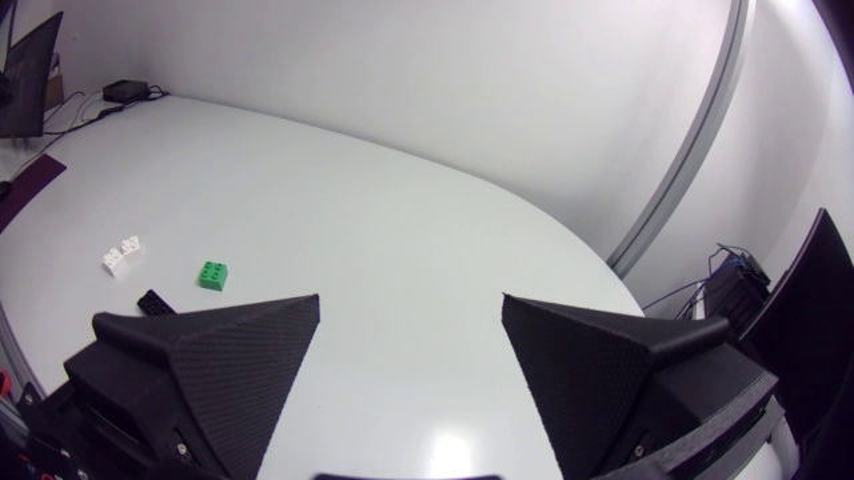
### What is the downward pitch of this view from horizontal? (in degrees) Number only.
37

